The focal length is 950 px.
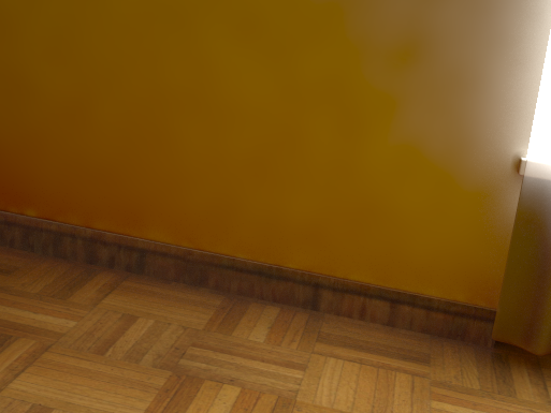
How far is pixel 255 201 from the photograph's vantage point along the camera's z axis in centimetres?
244

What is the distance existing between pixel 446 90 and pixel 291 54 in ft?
1.27

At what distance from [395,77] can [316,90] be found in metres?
0.20

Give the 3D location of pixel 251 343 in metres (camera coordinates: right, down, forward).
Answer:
(-0.05, 0.31, 2.18)

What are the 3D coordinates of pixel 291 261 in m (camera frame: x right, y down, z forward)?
(0.04, 0.14, 2.46)

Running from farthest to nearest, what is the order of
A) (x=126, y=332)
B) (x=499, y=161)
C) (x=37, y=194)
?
1. (x=37, y=194)
2. (x=499, y=161)
3. (x=126, y=332)

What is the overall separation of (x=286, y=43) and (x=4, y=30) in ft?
2.48

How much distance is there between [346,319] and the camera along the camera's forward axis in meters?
2.45

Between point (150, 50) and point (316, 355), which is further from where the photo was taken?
point (150, 50)

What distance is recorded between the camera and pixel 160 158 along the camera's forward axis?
2.46m

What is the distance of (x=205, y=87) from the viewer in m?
2.40

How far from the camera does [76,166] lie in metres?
2.50

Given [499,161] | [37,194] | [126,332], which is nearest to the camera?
[126,332]

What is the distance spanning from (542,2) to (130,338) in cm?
122

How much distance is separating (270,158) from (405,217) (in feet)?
1.20

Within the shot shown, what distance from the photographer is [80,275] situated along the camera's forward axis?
96.2 inches

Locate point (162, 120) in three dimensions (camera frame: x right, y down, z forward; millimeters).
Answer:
(-292, -222, 2434)

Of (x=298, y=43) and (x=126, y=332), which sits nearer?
(x=126, y=332)

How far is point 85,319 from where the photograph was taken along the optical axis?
216 centimetres

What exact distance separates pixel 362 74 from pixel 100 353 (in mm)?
918

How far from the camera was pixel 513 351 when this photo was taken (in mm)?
2416

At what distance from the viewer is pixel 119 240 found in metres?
2.51
